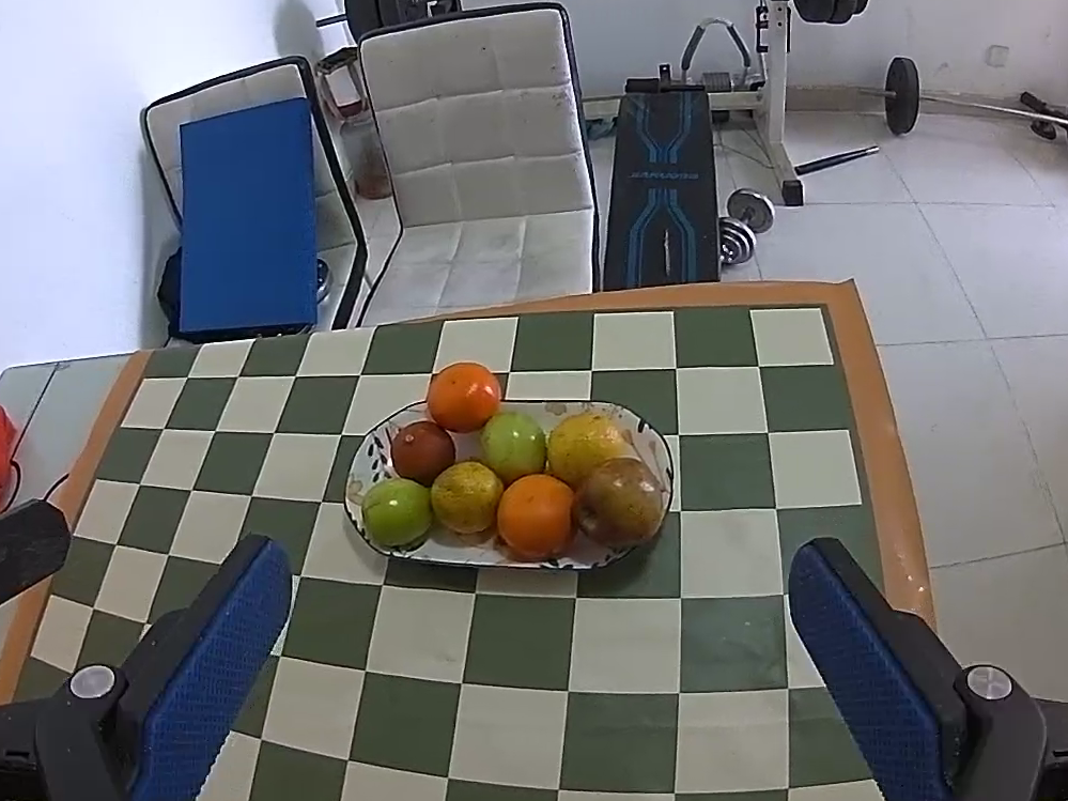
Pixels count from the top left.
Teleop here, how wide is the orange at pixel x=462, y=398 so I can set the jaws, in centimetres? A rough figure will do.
6 cm
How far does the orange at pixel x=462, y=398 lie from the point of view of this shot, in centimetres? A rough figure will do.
55 cm
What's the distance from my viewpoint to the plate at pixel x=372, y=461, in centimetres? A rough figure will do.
58 cm
